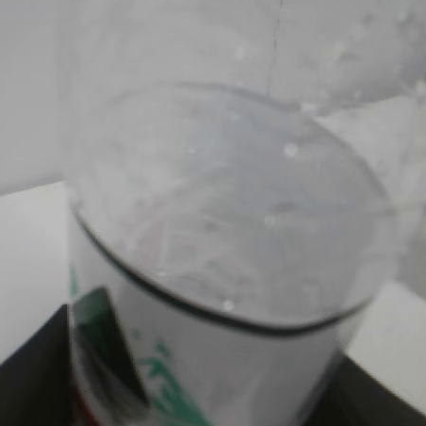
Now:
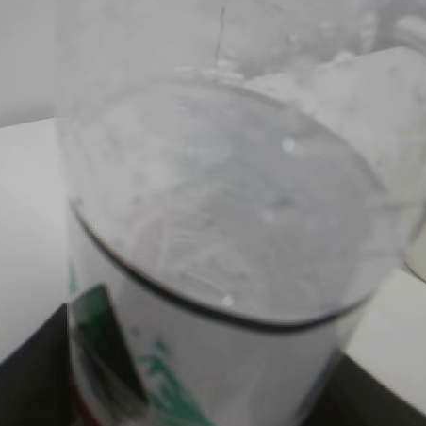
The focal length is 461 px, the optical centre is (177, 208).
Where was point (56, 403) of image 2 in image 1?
on the gripper
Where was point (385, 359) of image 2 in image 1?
out of view
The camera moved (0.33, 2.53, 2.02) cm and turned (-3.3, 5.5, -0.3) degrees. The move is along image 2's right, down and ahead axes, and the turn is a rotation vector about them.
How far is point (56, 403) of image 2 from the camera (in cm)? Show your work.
Match in image 1: it moves with the camera, so can't triangulate
Estimated depth ≈ 7.7 cm
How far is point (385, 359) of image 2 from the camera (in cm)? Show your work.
Match in image 1: out of view, so can't triangulate
Estimated depth ≈ 23.6 cm
